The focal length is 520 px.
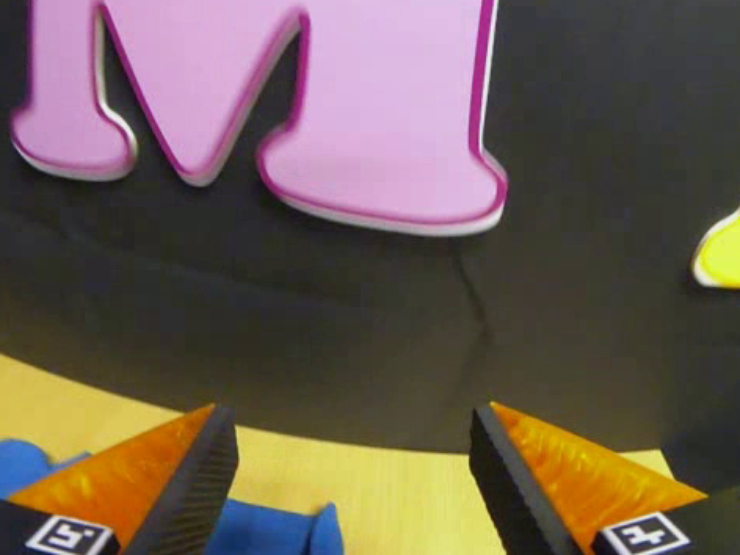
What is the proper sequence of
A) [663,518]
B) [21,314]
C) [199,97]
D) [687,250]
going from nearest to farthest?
[663,518] < [199,97] < [687,250] < [21,314]

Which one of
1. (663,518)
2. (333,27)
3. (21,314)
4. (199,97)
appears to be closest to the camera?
(663,518)

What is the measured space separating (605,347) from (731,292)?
12.0 cm

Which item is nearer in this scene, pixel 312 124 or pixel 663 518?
pixel 663 518

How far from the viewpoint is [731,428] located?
475 mm

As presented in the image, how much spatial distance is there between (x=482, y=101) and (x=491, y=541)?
0.418 m

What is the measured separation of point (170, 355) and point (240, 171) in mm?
237

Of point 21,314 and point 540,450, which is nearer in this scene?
point 540,450

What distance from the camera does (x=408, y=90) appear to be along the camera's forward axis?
25.4cm

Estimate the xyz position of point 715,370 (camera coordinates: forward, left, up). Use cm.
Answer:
(40.2, -33.9, -11.8)

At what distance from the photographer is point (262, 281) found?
35.9cm

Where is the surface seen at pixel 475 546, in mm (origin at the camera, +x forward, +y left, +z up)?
(392, -99, -283)

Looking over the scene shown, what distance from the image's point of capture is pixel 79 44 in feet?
0.806

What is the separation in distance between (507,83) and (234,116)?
15.9cm

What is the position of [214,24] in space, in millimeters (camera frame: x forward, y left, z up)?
(236, 87, 158)

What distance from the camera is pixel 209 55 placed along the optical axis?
248 mm

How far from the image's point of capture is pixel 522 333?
373mm

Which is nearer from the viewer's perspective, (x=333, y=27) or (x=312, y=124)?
(x=333, y=27)

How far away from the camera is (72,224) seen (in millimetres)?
344

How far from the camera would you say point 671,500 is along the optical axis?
0.280 ft

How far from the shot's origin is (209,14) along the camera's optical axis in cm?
23.2

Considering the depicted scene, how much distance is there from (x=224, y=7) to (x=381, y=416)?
40.7 cm

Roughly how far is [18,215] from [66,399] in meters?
0.262
